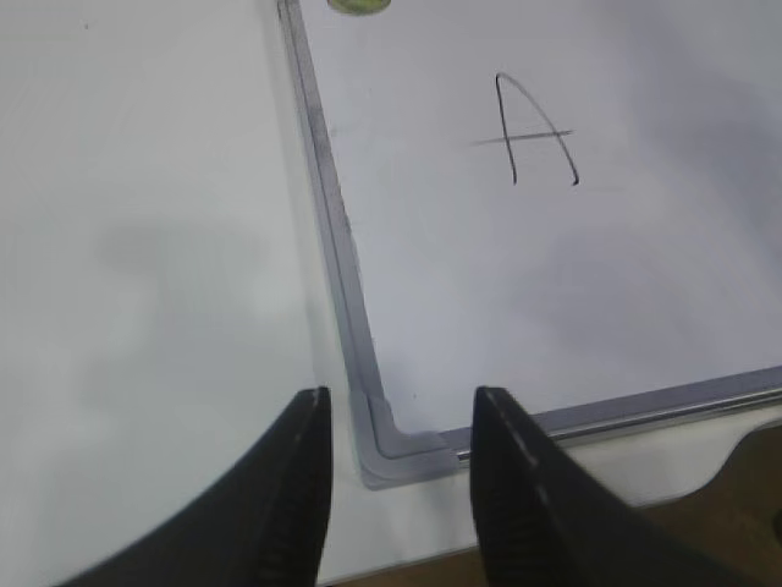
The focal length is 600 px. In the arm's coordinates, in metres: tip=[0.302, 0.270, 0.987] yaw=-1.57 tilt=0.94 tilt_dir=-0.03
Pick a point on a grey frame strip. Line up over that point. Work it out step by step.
Grey frame strip: at (395, 457)
Going straight down, the gripper lands at: (380, 570)
Gap right in the image ≈ 0.007 m
Gap up in the image ≈ 0.053 m
Image right, in the arm's axes = (cos(yaw), sin(yaw)) = (cos(-1.57), sin(-1.57)) = (0.001, -1.000)
Image up, in the arm's axes = (-sin(yaw), cos(yaw)) = (1.000, 0.001)
Move = gap right · image right + gap up · image up = 0.007 · (0.001, -1.000) + 0.053 · (1.000, 0.001) = (0.053, -0.007) m
New position = tip + move = (0.302, 0.270) + (0.053, -0.007) = (0.355, 0.263) m
Length of the move = √(0.053² + (-0.007)²) = 0.053 m
Lined up already (within 0.02 m)? 0.053 ≥ 0.02, so no
